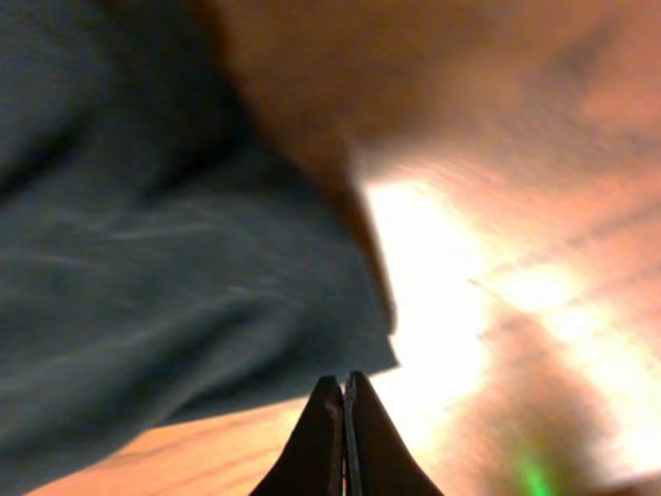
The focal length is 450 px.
- the spot at (108, 320) observed depth (cm): 16.6
- relative depth the spot at (65, 323) wrt the spot at (599, 132) (cm): 4.8
- lens-to-spot at (581, 276) distance (cm): 13.9
- camera-to-spot at (87, 98) distance (cm): 13.2
- the spot at (581, 276) / the spot at (87, 98) distance (cm): 16.0
- estimated depth of the spot at (327, 69) (cm): 12.2
- line length the spot at (646, 225) to the spot at (65, 323) (cm): 19.9
